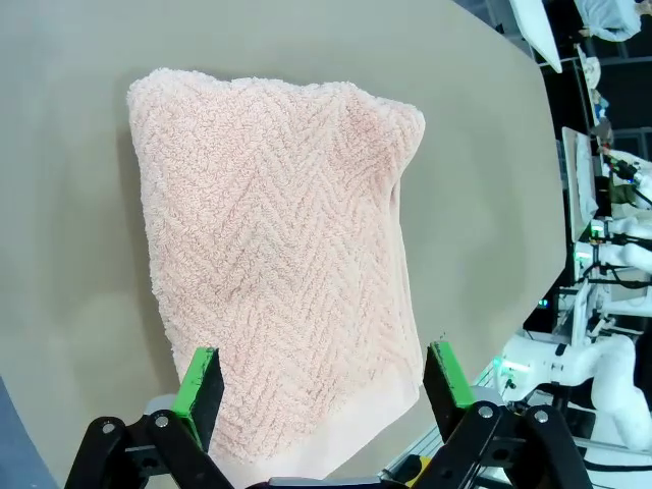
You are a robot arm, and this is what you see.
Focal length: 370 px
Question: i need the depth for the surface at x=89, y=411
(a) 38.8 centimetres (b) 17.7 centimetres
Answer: b

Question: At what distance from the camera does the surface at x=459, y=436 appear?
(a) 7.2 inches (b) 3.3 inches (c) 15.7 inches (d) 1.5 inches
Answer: b

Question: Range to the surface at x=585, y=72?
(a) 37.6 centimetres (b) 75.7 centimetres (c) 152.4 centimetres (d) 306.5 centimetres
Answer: d

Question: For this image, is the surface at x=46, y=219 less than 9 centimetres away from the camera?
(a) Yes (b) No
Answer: b

